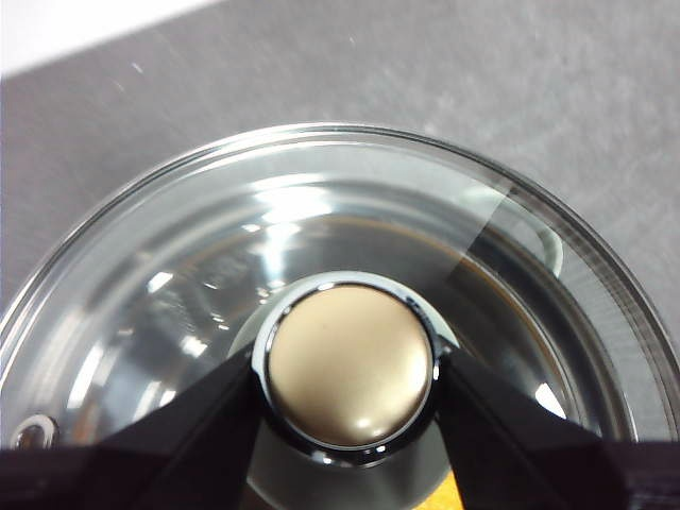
- Is the distance from the camera to the spot at (120,57) smaller than the distance from the camera to the spot at (476,242)?
= No.
- Estimate the distance between the camera and the spot at (388,485). In meters, please. Just the number.
= 0.121
- Report the depth value at the spot at (583,476). In meters, please. Just the number.
= 0.061
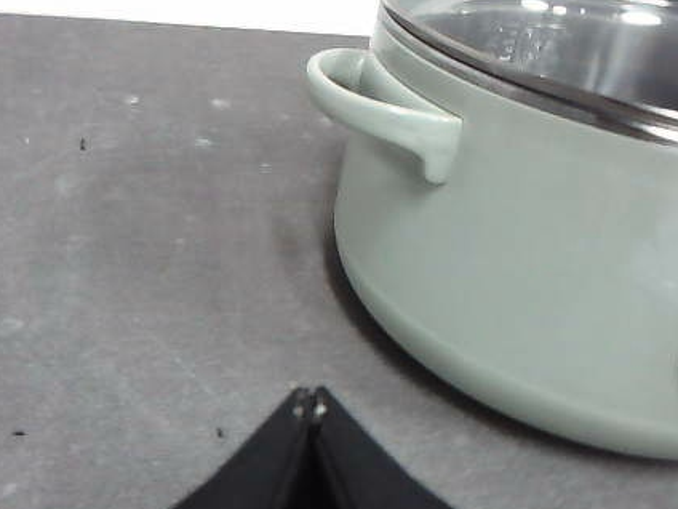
- Is the distance from the camera to the spot at (202,336) smaller than the distance from the camera to the spot at (403,111)?
= No.
- Estimate the distance between the camera and the spot at (554,352). In meters, please. Just the number.
= 0.253
- Report the depth value at the spot at (462,199). In meters, please. Just the number.
= 0.253
